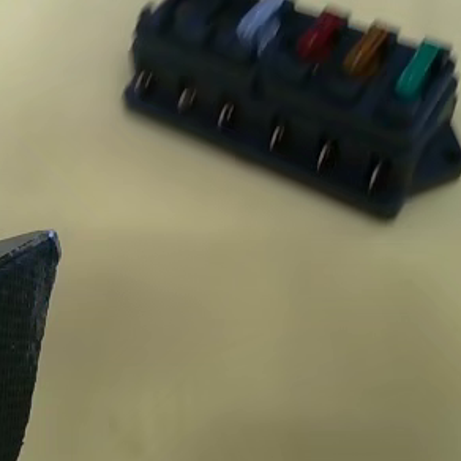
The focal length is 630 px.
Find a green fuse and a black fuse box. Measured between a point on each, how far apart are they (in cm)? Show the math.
Green fuse: at (411, 82), depth ≈ 16.7 cm
Black fuse box: at (289, 100), depth ≈ 17.9 cm
Offset across the image ≈ 3.1 cm
Depth offset = 17.9 - 16.7 = 1.2 cm
Distance = sqrt(offset across the image^2 + depth offset^2) = sqrt(3.1^2 + 1.2^2) = 3.3 cm
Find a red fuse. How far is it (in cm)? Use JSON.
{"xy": [316, 43], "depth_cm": 18.0}
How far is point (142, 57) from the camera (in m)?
0.202
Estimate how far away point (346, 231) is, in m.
0.174
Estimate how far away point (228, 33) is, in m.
0.191
